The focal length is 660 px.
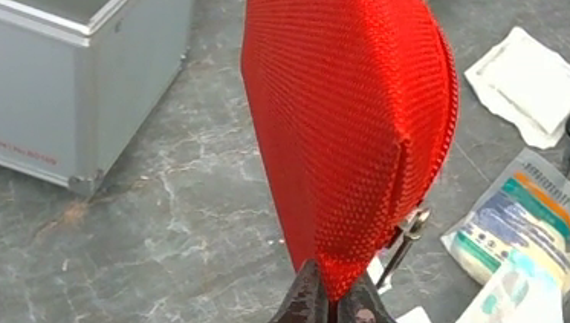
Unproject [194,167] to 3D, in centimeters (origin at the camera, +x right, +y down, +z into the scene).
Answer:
(-6.2, 0.5, 46.8)

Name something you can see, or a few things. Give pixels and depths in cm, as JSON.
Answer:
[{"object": "red pouch", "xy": [343, 52], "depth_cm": 11.6}]

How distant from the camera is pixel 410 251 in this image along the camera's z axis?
0.45 m

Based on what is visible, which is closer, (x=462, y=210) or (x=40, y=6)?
(x=462, y=210)

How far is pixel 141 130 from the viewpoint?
1.573 feet

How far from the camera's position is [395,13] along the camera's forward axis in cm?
11.3

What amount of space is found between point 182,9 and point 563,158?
0.32 metres

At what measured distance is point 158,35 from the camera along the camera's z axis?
0.43 meters

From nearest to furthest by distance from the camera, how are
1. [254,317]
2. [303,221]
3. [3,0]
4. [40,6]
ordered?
[303,221] < [3,0] < [254,317] < [40,6]

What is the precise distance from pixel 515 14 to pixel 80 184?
42.7 centimetres

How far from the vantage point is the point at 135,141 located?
18.63 inches

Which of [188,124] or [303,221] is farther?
[188,124]

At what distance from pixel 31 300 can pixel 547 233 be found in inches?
13.76

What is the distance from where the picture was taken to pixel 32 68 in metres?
0.35

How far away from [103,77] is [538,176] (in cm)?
32.7

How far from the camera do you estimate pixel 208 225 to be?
1.458 feet

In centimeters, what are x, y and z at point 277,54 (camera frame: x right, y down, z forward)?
(-0.1, -2.3, 14.5)

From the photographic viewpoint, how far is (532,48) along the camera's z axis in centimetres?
58.0
